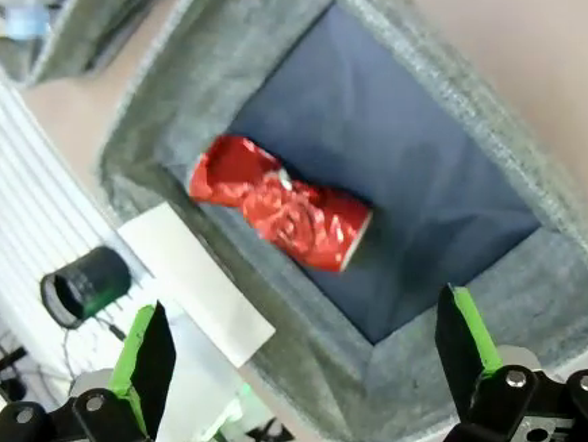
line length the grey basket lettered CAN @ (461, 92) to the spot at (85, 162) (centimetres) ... 33.4
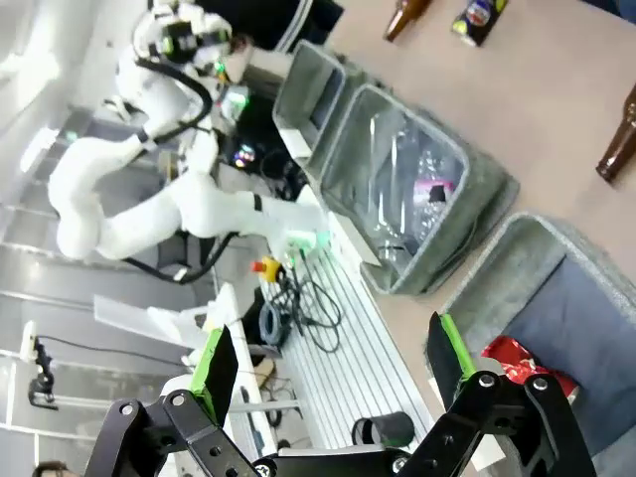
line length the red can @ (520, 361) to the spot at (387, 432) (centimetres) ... 32.9
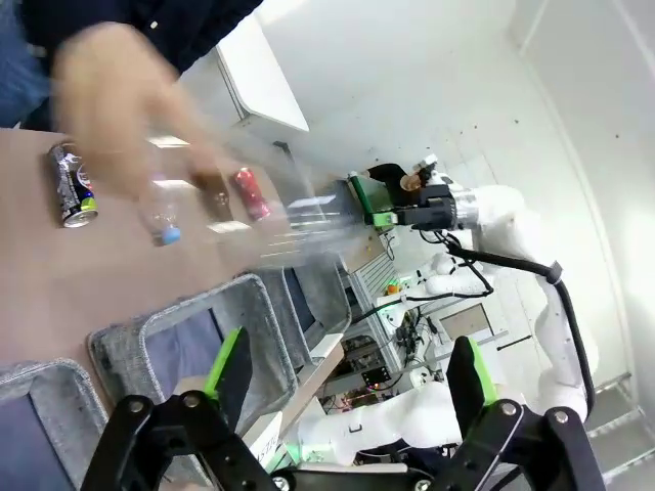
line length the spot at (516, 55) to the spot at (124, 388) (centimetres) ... 294.1
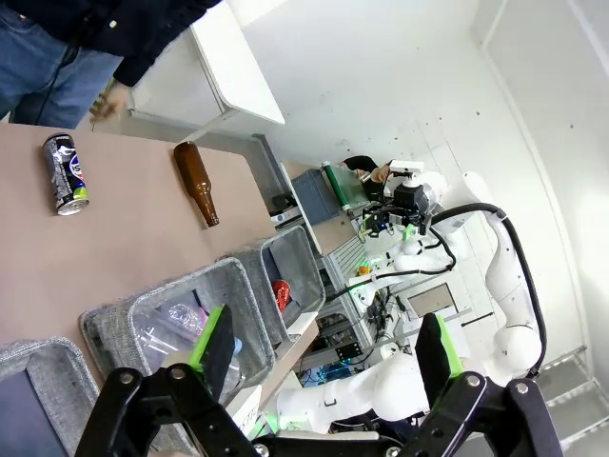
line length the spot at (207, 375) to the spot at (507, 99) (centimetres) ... 277.5
